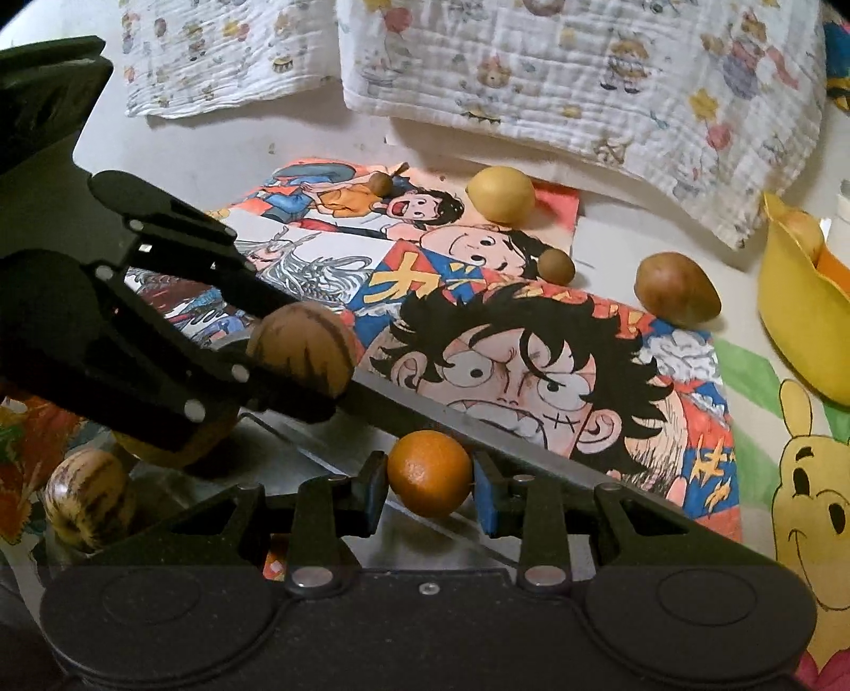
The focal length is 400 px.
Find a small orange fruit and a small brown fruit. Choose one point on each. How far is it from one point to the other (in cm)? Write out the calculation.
Small orange fruit: pixel (429, 469), depth ≈ 13.3 cm
Small brown fruit: pixel (671, 284), depth ≈ 24.2 cm
Offset in the image plane ≈ 19.6 cm
Depth offset = 24.2 - 13.3 = 10.9 cm
Distance = √(offset in the image plane² + depth offset²) = √(19.6² + 10.9²) = 22.4 cm
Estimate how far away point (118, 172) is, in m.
0.131
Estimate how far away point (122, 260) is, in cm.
10.8
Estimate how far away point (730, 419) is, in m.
0.192
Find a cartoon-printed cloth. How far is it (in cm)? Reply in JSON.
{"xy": [700, 99], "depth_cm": 22.1}
